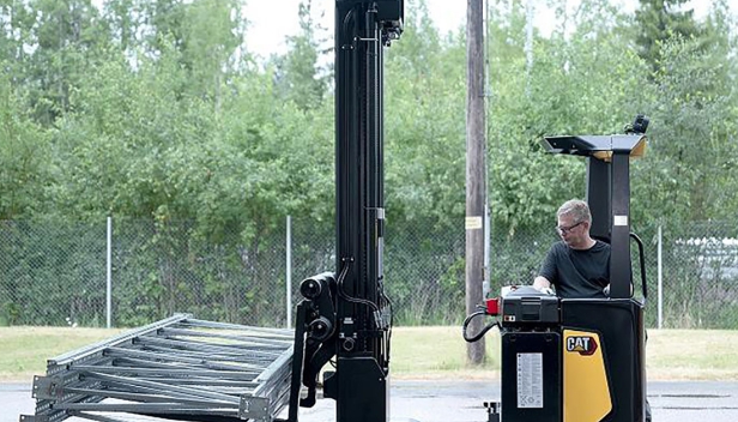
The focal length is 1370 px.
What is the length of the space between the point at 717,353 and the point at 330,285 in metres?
13.3

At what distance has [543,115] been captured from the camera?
24.0 m

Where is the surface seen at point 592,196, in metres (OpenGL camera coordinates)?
(1.46, 0.10, -8.91)

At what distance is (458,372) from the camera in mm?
18356

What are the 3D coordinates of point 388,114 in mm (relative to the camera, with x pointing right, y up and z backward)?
(362, 1766, -25083)

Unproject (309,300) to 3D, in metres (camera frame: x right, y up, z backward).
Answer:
(-0.36, -0.55, -8.37)

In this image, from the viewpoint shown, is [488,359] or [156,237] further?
[156,237]

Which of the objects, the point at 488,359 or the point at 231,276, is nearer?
the point at 488,359

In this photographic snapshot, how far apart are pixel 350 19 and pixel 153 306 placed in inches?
599

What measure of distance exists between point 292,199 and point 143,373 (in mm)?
15144

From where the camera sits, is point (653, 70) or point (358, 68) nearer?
point (358, 68)

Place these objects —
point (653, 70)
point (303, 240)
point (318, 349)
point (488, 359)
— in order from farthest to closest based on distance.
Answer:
point (653, 70)
point (303, 240)
point (488, 359)
point (318, 349)

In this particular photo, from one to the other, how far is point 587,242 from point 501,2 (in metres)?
28.1

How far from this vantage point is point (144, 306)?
23.1 metres

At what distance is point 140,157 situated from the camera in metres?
24.6

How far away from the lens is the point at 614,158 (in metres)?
8.28

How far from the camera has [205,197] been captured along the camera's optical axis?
933 inches

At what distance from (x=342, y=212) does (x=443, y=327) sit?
13720mm

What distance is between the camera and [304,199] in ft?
77.4

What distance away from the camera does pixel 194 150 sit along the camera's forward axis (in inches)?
953

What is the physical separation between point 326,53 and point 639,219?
607 inches

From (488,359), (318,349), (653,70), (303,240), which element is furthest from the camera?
(653,70)

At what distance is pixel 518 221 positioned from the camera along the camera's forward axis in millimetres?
22740
